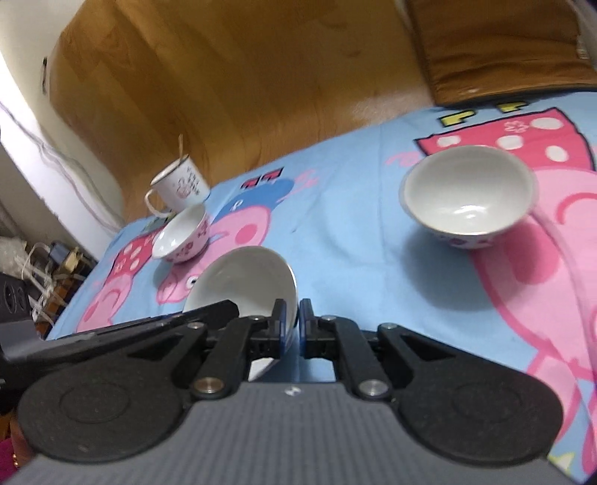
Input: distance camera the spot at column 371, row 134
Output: About 35.9 cm.
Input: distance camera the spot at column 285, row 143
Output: About 47.5 cm.
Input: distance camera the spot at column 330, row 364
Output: About 15.2 cm.
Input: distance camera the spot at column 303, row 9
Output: About 32.5 cm.
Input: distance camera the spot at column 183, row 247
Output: About 29.8 cm.
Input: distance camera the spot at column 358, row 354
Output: About 7.0 cm.
